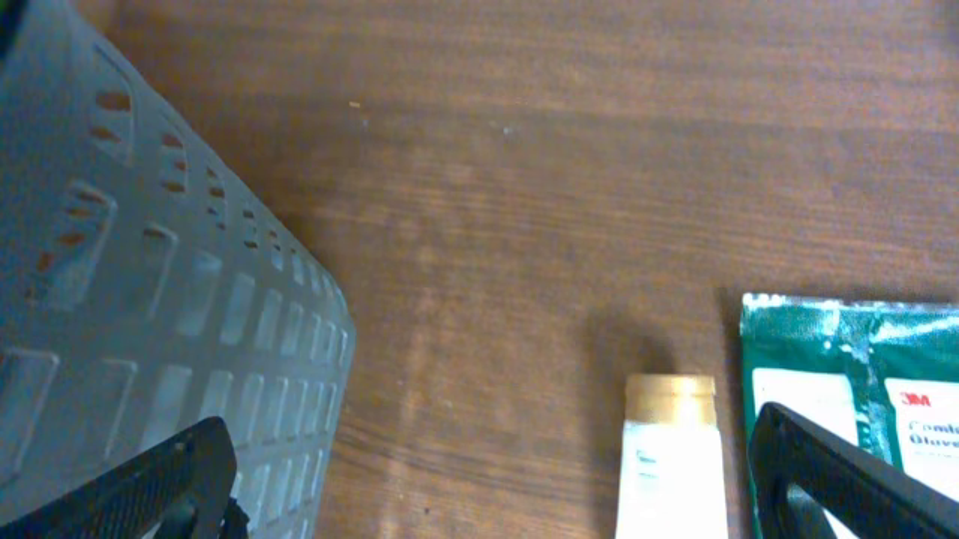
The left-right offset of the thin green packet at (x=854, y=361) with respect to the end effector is 22 cm to the right.
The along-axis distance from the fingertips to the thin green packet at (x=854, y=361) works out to 16 cm.
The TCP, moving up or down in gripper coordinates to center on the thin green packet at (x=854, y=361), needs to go 10 cm down.
